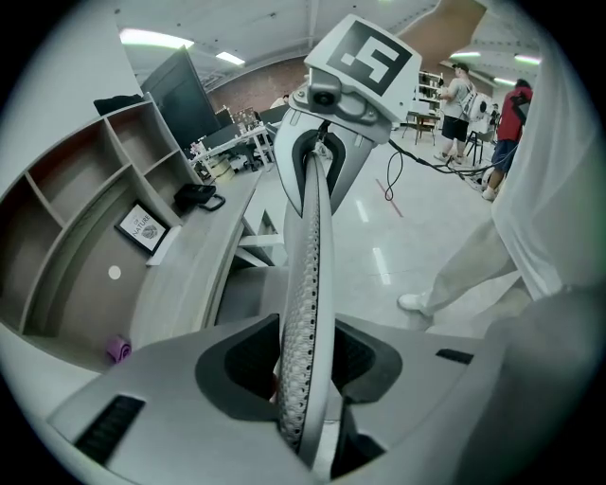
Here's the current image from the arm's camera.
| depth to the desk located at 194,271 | 34.5 cm |
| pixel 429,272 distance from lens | 80.5 cm |
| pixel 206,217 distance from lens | 51.1 cm |
